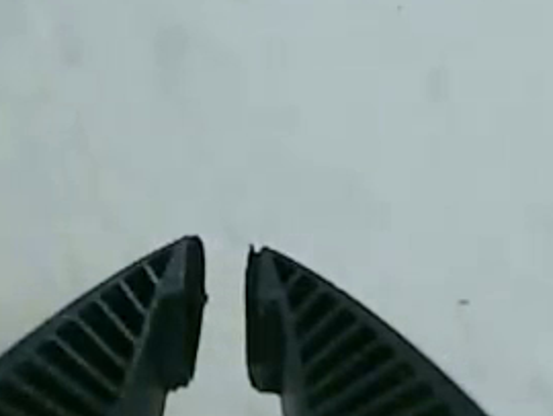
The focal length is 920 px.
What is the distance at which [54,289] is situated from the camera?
0.615 ft

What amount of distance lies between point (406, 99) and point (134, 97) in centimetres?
6.2

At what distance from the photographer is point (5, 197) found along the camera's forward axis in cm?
19.6

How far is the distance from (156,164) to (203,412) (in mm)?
55

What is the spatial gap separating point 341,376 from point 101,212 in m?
0.101

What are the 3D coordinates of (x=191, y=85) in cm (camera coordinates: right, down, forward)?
(-1.9, -2.8, 21.0)

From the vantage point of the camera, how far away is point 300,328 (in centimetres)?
11.9

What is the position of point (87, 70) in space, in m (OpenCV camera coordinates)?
(-0.043, -0.031, 0.210)

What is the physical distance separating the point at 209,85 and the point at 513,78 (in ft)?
0.235

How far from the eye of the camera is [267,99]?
8.26 inches

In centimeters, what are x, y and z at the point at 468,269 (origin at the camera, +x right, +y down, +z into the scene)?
(4.0, 1.3, 19.6)

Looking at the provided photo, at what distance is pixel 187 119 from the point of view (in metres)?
0.206

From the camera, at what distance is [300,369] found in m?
0.111

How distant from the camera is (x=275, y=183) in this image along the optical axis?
20.1cm

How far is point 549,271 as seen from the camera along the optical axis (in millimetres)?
198

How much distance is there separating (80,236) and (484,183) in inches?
3.47

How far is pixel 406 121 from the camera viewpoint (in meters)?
0.209
